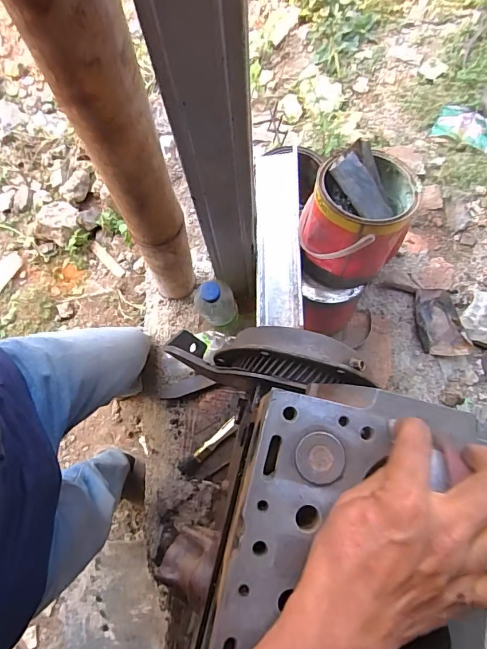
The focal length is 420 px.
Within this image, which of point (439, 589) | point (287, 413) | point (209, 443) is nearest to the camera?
point (439, 589)

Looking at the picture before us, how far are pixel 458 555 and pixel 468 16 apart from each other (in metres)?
1.477

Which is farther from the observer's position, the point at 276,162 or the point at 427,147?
the point at 427,147

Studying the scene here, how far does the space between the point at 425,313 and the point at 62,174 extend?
1264mm

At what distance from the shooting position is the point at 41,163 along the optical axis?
150.1 centimetres

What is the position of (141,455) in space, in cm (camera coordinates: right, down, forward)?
(-29.9, 38.5, 124.5)

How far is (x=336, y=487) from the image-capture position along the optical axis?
30.6 cm

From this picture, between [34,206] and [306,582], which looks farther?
[34,206]

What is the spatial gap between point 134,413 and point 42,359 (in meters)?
0.711

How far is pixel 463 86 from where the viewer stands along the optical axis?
1104mm

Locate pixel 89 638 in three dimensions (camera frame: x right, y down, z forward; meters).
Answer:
(-0.418, 0.852, 1.148)

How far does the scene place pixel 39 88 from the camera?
5.302ft

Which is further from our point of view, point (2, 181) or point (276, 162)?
point (2, 181)

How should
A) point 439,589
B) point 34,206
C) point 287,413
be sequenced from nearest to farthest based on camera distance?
point 439,589 → point 287,413 → point 34,206

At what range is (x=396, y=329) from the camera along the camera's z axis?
889mm

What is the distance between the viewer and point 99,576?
3.810ft

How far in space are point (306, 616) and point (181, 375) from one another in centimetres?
65.7

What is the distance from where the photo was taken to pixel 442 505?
0.812ft

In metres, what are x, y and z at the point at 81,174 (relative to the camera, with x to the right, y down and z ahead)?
(-0.542, -0.500, 1.416)

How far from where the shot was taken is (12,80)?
1632mm

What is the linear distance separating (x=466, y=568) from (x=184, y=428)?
0.667m

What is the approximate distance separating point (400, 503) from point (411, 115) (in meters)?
1.140

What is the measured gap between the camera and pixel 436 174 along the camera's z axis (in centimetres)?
103.4
